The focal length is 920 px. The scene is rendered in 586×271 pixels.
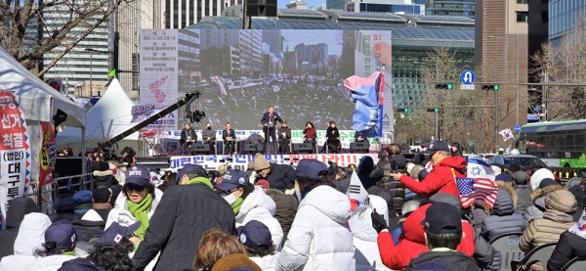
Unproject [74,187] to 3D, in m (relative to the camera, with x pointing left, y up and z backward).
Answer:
(4.51, -1.07, -18.95)

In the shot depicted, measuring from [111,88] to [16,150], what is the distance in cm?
2684

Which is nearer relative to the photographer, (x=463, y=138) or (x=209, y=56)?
(x=209, y=56)

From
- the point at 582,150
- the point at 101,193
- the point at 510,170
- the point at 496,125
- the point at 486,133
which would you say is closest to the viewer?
the point at 101,193

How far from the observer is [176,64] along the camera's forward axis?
43438 millimetres

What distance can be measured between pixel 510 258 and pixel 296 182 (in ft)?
11.1

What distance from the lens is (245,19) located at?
1841 inches

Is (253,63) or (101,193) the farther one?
(253,63)

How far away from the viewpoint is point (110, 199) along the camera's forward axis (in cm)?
1044

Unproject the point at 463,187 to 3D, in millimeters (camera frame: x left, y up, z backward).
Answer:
(-1759, -534, -9469)

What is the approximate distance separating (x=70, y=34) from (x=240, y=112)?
843 inches

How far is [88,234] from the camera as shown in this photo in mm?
8352

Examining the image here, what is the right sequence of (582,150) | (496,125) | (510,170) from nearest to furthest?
(510,170), (582,150), (496,125)

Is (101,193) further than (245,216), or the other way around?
(101,193)

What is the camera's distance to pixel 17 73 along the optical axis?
49.2ft

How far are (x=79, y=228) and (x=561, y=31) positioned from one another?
68.6 m

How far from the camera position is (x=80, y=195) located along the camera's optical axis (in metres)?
9.98

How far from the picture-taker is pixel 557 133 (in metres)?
45.0

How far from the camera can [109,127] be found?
37094mm

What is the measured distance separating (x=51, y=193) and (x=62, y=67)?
242 inches

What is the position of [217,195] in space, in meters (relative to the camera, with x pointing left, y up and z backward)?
(0.56, -0.44, -6.77)

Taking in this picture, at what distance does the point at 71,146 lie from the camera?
43.8m

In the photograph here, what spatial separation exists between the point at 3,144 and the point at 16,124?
53 cm
